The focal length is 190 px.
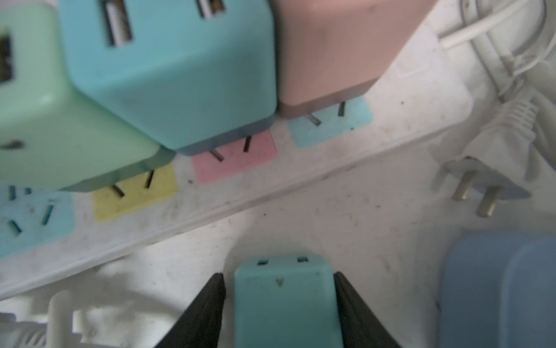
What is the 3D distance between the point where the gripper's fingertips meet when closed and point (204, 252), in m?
0.039

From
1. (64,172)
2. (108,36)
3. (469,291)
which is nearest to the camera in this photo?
(108,36)

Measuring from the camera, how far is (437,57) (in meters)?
0.085

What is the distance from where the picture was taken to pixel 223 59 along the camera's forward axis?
0.039 metres

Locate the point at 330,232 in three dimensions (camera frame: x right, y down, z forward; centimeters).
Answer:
(2.8, 3.0, 10.2)

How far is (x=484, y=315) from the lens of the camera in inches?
2.80

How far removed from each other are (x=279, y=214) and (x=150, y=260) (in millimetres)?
71

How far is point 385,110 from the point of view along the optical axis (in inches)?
3.19

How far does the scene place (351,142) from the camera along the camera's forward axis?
0.260 feet

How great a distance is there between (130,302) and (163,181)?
67 millimetres

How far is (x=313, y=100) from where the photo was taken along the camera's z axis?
2.71 inches

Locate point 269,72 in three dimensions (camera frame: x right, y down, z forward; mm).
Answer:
(-2, -23, 49)

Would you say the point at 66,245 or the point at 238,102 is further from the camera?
the point at 66,245

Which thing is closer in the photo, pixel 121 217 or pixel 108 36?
pixel 108 36

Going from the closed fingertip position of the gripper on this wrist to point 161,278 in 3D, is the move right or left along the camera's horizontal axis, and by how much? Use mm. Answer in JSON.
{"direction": "left", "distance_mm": 58}

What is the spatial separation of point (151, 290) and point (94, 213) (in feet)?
0.155

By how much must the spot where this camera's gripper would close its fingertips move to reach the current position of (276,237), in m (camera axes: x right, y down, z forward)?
(0.001, -0.018, 0.008)

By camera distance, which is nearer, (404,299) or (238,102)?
(238,102)

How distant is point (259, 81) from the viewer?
4.9 centimetres

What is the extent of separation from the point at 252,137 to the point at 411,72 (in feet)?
0.239

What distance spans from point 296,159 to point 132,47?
0.188 feet

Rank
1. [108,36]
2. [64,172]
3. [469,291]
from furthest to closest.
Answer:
[469,291] → [64,172] → [108,36]

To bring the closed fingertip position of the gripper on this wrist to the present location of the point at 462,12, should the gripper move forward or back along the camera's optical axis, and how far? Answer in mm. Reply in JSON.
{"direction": "forward", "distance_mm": 28}

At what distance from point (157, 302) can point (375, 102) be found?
136 mm

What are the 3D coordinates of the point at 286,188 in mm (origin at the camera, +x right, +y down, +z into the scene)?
(4, 6, 78)

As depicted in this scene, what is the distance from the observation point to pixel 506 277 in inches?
2.68

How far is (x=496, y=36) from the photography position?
0.116 meters
